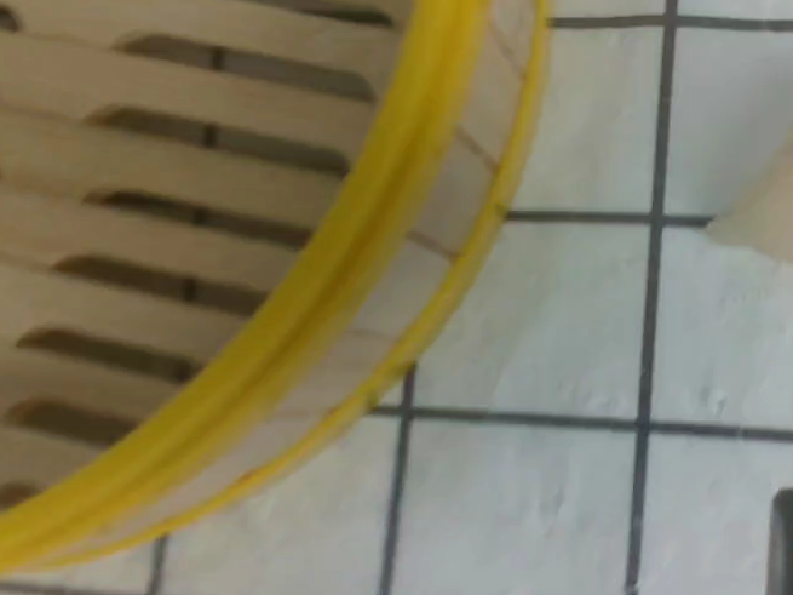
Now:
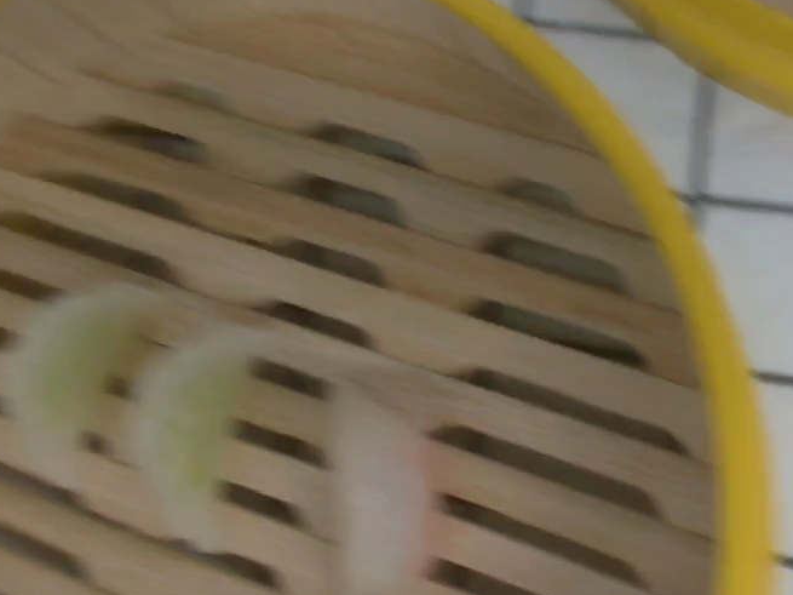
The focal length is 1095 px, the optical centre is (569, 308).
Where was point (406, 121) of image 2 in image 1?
out of view
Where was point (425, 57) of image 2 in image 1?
out of view
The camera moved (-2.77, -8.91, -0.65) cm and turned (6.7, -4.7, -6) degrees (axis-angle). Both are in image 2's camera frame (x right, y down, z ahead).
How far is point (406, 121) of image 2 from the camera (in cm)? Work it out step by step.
Match in image 1: out of view, so can't triangulate
Estimated depth: about 25.8 cm
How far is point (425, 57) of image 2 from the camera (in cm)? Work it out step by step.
Match in image 1: out of view, so can't triangulate
Estimated depth: about 25.3 cm
